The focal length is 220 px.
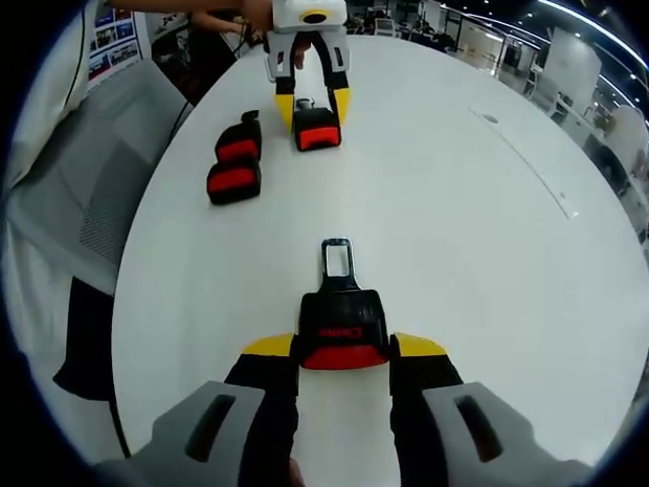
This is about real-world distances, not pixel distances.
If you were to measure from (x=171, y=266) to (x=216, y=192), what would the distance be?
82mm

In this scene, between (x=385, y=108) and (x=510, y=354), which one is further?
(x=385, y=108)

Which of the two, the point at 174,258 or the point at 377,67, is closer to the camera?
the point at 174,258

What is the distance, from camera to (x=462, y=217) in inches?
7.24

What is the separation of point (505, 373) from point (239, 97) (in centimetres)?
60.2

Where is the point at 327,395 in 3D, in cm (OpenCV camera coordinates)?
(0.1, 9.4, 11.5)

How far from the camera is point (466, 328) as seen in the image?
0.425 ft

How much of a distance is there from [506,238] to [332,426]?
0.223 metres

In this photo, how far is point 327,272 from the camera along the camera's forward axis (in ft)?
0.504

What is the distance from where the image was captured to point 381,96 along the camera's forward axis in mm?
348

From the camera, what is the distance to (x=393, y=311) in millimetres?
142

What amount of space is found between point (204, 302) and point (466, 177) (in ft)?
0.969

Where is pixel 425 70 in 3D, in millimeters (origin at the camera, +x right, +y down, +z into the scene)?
(327, -576, 515)

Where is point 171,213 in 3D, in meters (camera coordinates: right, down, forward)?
(-0.173, -0.034, 0.206)

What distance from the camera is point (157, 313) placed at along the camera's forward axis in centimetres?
14.4

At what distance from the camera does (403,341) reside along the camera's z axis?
9.7 cm

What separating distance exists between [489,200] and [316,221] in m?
0.193

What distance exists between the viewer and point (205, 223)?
19.3 cm

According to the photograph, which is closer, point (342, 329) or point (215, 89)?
point (342, 329)

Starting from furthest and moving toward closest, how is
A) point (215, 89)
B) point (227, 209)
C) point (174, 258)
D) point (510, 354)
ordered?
1. point (215, 89)
2. point (227, 209)
3. point (174, 258)
4. point (510, 354)

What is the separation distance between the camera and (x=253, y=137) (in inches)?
8.33

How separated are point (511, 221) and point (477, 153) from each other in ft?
0.421

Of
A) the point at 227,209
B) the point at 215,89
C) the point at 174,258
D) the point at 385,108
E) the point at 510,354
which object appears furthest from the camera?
the point at 215,89
